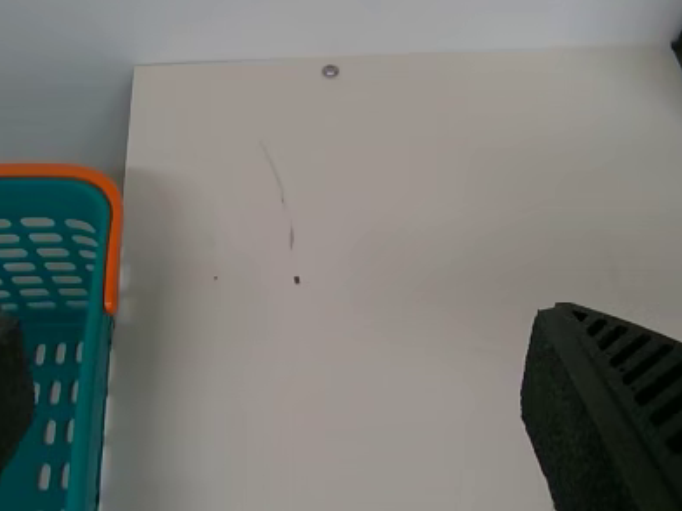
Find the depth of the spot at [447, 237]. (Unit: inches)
about 20.2 inches

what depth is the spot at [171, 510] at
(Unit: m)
about 0.402 metres

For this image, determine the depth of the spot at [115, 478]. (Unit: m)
about 0.411 metres

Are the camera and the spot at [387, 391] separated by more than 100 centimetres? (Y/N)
N

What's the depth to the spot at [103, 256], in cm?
about 41.6 centimetres

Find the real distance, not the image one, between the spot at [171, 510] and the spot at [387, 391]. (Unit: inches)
about 6.0 inches

